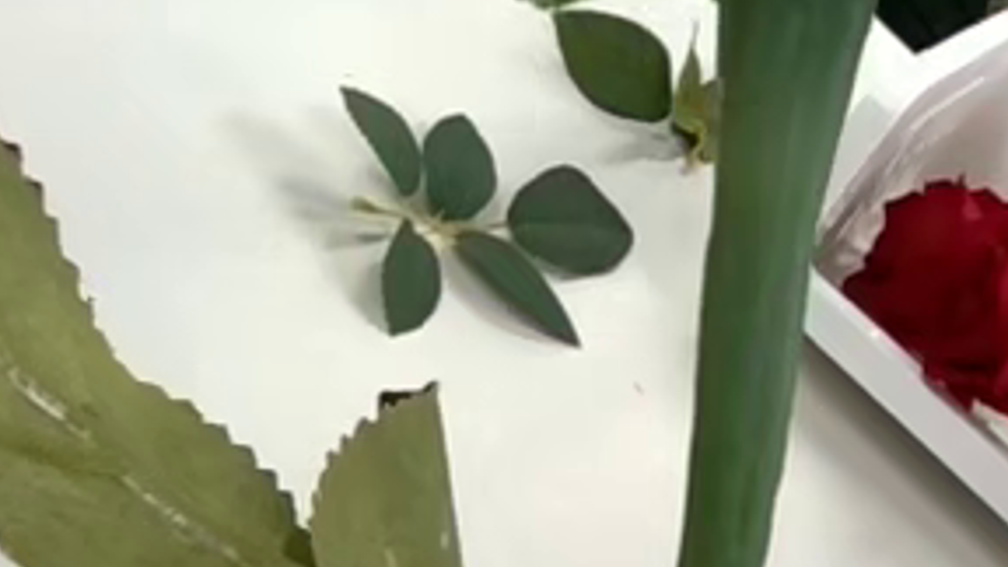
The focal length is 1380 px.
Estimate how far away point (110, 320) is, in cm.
39.0
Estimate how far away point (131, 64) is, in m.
0.474
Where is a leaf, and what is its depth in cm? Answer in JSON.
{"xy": [565, 218], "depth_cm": 54.7}
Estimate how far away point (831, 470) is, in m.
0.550
